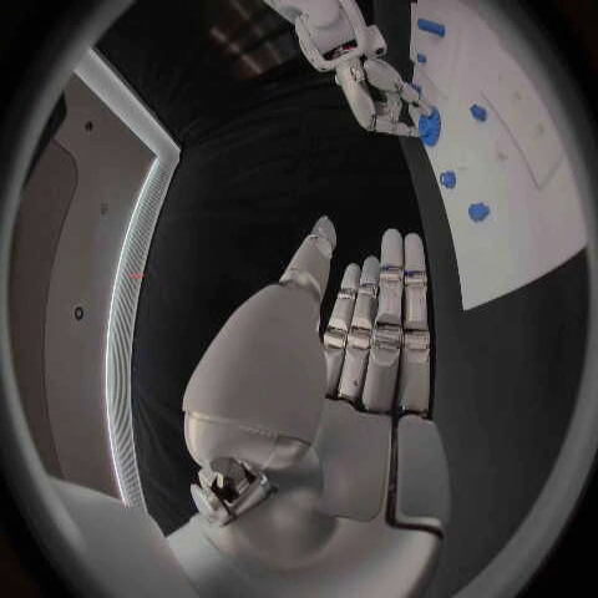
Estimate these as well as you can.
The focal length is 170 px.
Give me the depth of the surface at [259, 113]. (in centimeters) Roughly 114.1 centimeters.
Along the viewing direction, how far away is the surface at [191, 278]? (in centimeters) Depth: 85.1 centimeters.
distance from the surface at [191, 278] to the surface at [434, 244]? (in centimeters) Roughly 105.3 centimeters in a straight line.
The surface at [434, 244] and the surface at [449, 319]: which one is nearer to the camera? The surface at [449, 319] sits closer.
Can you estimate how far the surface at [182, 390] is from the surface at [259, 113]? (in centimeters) Around 174.5 centimeters, point to point.
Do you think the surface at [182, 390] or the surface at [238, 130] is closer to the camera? The surface at [182, 390] sits closer.
